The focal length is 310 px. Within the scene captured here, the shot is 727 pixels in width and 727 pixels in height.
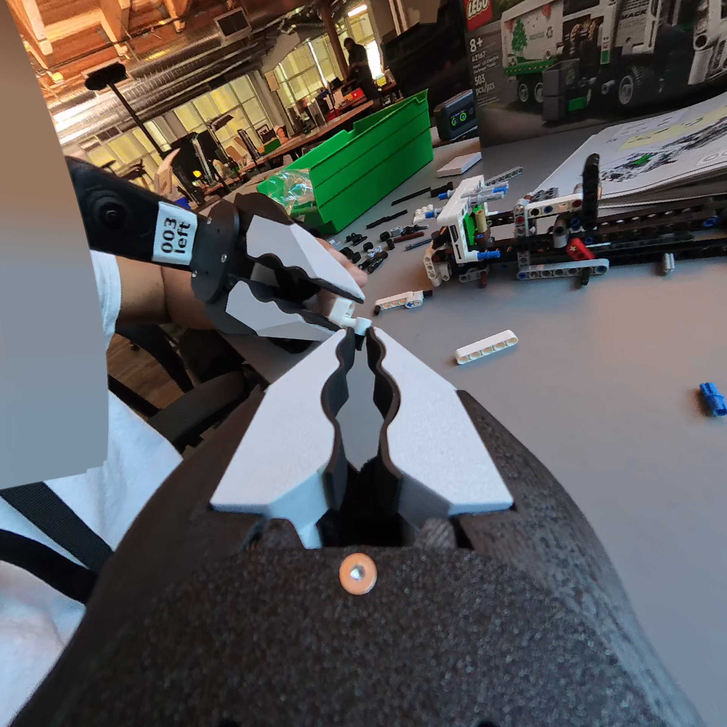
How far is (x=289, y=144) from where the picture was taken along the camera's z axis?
330.6 centimetres

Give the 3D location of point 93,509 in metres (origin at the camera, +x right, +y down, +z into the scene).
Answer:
(-0.167, 0.090, 0.189)

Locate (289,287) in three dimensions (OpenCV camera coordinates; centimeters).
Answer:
(-5.3, -5.5, 21.9)

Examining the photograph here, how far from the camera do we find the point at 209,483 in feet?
0.22

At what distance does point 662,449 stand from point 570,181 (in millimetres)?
296

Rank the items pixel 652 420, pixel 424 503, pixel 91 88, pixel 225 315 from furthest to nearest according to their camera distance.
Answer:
1. pixel 91 88
2. pixel 225 315
3. pixel 652 420
4. pixel 424 503

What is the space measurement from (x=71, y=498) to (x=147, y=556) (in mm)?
190

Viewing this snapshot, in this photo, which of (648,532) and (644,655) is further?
(648,532)

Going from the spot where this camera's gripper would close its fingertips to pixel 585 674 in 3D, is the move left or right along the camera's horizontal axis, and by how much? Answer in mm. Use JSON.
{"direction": "right", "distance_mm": 30}

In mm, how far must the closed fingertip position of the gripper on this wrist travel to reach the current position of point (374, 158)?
477

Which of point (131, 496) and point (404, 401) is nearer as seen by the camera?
point (404, 401)

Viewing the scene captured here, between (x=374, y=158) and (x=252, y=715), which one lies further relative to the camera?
(x=374, y=158)

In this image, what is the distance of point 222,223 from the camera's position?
8.28 inches

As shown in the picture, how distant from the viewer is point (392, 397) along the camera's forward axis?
0.10 metres

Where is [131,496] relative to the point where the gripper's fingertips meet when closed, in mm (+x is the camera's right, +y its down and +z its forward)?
(-164, 110, 65)

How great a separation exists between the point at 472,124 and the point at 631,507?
756mm

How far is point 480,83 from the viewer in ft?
1.48

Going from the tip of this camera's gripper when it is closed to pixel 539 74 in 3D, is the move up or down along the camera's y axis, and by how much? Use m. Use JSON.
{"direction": "up", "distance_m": 0.357}

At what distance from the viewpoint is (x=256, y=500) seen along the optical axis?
0.212 feet

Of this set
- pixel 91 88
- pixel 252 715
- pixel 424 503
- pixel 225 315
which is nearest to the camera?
pixel 252 715

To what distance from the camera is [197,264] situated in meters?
0.23

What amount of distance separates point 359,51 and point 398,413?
253.86 inches

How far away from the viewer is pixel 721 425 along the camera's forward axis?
12.5 centimetres

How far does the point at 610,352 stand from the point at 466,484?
0.15m

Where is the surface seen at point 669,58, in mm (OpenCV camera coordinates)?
(309, -308, 308)

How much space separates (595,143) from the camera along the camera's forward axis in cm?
34.6

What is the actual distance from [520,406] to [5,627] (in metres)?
0.25
